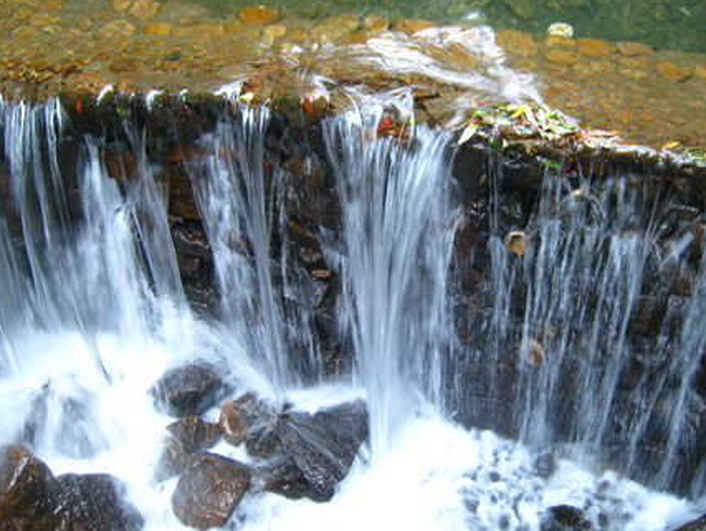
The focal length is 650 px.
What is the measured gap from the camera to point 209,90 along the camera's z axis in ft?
12.0

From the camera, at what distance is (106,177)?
159 inches

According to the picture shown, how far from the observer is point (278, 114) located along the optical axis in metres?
3.52

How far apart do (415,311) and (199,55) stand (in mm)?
2007

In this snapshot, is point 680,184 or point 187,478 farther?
point 187,478

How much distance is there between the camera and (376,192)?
350cm

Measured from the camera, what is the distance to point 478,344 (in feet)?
12.3

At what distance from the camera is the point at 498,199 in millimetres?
3260

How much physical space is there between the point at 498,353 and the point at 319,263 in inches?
45.4

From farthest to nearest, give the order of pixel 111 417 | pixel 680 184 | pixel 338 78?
1. pixel 111 417
2. pixel 338 78
3. pixel 680 184

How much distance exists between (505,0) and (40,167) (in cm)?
313

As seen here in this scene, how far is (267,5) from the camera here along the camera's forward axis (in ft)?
14.4

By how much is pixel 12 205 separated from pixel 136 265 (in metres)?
0.79

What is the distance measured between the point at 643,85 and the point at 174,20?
9.77 ft

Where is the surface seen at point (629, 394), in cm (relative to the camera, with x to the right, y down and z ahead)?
(149, 70, 346)

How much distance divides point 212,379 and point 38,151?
1.69m

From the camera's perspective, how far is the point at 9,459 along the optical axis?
141 inches

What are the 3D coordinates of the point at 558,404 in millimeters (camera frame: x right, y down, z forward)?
(1170, 789, 3692)

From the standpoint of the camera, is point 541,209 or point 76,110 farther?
point 76,110

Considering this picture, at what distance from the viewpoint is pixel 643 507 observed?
3.61 metres

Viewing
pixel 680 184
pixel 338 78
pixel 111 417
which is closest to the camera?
pixel 680 184

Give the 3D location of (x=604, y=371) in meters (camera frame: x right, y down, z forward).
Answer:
(1.36, 0.57, 3.46)

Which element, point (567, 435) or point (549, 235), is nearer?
point (549, 235)
